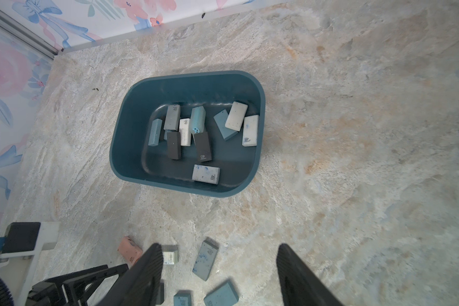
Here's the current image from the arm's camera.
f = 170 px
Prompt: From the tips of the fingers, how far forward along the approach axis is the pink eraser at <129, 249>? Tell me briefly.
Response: About 13.5 cm.

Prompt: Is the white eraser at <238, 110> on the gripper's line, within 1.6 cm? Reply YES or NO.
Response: NO

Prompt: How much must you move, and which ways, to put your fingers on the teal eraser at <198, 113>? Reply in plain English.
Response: Roughly 4.0 cm to the left, 1.6 cm up and 22.4 cm forward.

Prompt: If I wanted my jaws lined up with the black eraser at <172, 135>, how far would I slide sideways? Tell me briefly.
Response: About 8.5 cm to the left.

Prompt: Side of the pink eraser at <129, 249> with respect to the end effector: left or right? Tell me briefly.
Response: I'm going with left.

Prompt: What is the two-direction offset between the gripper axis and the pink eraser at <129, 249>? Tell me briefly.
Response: You'd move 15.8 cm to the left and 18.1 cm down.

